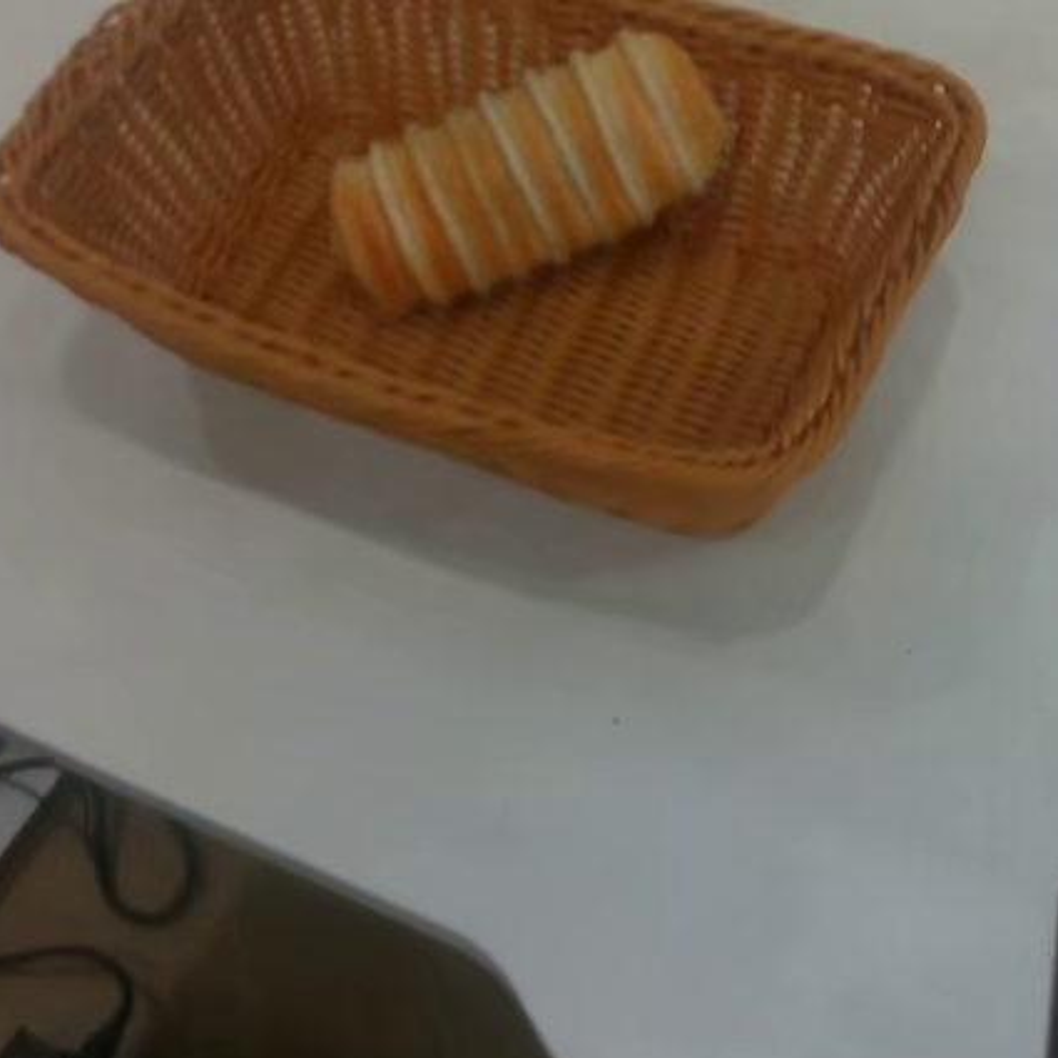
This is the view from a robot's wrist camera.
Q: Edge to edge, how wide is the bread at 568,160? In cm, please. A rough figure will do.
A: It's about 6 cm across.
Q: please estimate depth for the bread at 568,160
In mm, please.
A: I'd estimate 534 mm.
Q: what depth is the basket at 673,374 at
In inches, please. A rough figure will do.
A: I'd say 22 in.
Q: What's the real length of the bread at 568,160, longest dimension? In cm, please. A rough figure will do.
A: Somewhere around 14 cm.
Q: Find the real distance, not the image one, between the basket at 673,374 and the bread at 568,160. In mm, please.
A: Approximately 83 mm.
